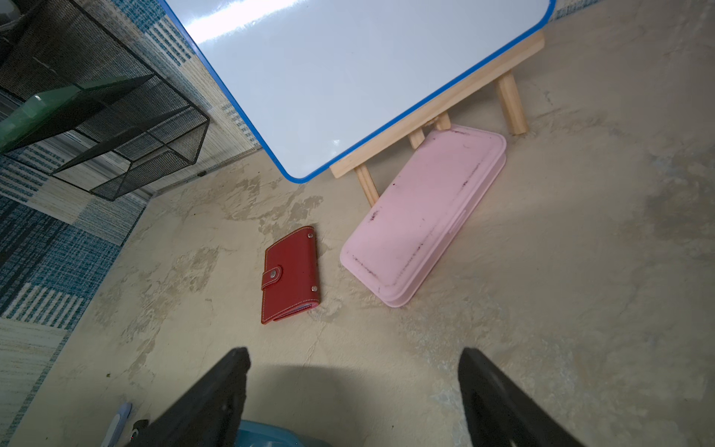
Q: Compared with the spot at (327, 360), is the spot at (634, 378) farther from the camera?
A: No
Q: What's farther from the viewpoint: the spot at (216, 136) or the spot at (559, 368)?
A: The spot at (216, 136)
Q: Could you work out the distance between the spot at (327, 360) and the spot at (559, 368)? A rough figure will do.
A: ~20 centimetres
